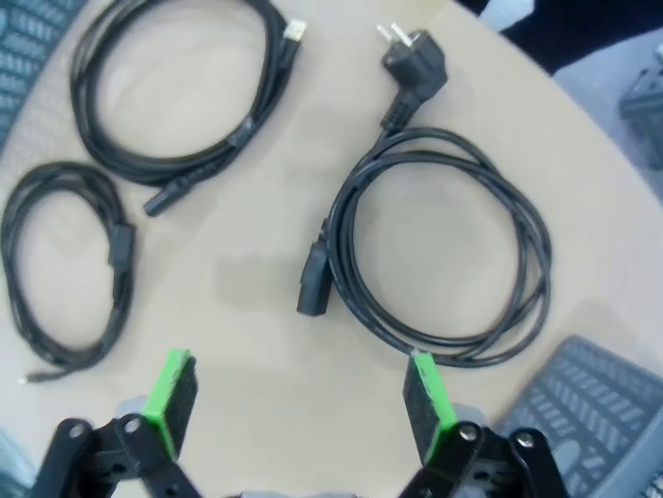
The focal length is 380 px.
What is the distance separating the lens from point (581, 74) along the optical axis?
989 mm

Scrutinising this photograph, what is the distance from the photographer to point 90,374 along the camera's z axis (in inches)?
10.58

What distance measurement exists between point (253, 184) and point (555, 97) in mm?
229

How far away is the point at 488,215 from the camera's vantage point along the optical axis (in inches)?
9.48

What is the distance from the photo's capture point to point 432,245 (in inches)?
9.64

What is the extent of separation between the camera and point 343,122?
23.6 cm

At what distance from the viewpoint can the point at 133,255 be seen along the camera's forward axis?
25.2 centimetres

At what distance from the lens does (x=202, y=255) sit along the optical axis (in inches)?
9.85

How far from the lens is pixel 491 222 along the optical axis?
0.241 m

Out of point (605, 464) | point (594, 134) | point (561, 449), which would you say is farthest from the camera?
point (594, 134)

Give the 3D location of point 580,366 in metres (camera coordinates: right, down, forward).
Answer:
(0.173, 0.078, 0.216)

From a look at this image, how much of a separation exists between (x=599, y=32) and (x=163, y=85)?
54.3 centimetres

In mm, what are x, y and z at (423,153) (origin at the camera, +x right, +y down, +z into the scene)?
(56, -65, 226)

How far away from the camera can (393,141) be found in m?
0.223

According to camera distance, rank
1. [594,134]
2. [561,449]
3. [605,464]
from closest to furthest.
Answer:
[605,464], [561,449], [594,134]

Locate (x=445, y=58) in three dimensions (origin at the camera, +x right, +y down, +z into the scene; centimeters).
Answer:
(7.7, -13.6, 22.7)

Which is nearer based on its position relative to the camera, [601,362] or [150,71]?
[601,362]

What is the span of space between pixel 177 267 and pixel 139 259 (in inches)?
1.29

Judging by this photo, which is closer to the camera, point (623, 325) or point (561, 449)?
point (561, 449)

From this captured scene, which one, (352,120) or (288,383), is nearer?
(352,120)

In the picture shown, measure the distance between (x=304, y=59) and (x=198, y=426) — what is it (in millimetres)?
288

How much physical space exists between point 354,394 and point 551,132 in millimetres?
240
